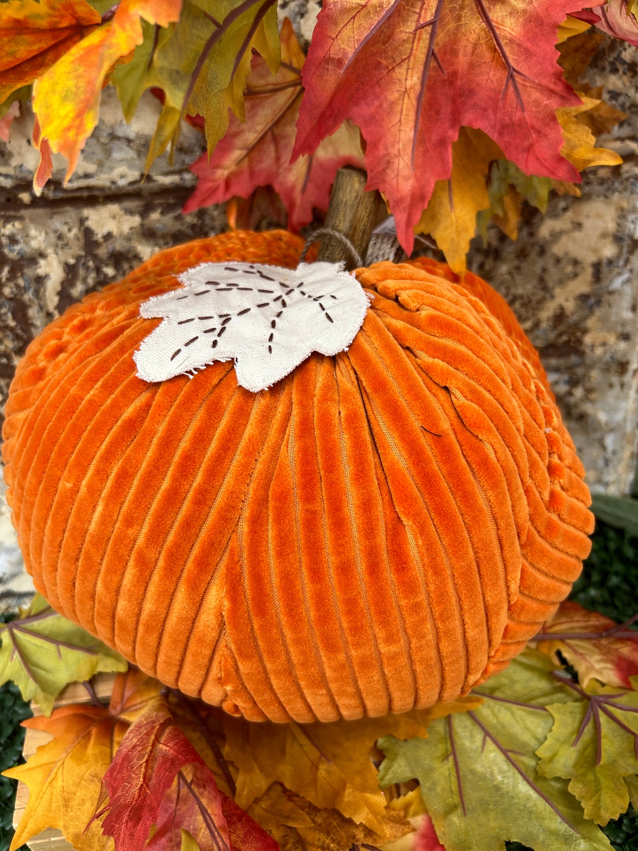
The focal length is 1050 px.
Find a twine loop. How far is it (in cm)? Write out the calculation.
Location: (336, 236)
Endpoints: (308, 237), (362, 258)
Apparent span = √((362 − 308)² + (258 − 237)²) = 58 px
Real span ≈ 2.2 cm
Depth = focal length × real span ÷ apparent span = 1050 × 2.2 ÷ 58 = 39.8 cm
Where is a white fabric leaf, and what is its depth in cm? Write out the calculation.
Location: (251, 321)
Endpoints: (142, 341), (367, 300)
Apparent span = √((367 − 142)² + (341 − 300)²) = 229 px
Real span ≈ 7.9 cm
Depth = focal length × real span ÷ apparent span = 1050 × 7.9 ÷ 229 = 36.2 cm
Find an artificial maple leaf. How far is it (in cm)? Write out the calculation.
Location: (323, 758)
Endpoints: (229, 761), (476, 705)
Apparent span = √((476 − 229)² + (761 − 705)²) = 253 px
Real span ≈ 9.9 cm
Depth = focal length × real span ÷ apparent span = 1050 × 9.9 ÷ 253 = 41.1 cm
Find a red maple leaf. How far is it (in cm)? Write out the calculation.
Location: (274, 145)
Endpoints: (247, 197), (291, 24)
Apparent span = √((291 − 247)² + (197 − 24)²) = 179 px
Real span ≈ 7.4 cm
Depth = focal length × real span ÷ apparent span = 1050 × 7.4 ÷ 179 = 43.4 cm
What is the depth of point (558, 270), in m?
0.520
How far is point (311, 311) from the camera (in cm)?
36.3
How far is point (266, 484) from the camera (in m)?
0.343
